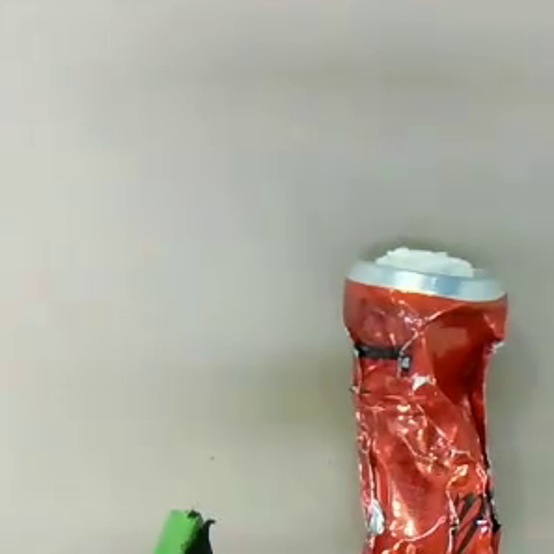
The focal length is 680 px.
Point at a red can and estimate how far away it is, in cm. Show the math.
Location: (426, 443)
Edges: (357, 441), (485, 441)
Size in pixels = 485 - 357 = 128 px
True size ≈ 4.3 cm
Distance from the camera = focal length · true size / size in pixels = 680 · 4.3 / 128 = 22.8 cm
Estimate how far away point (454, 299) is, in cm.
19.9
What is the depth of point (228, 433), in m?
0.25
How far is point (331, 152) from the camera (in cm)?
23.0
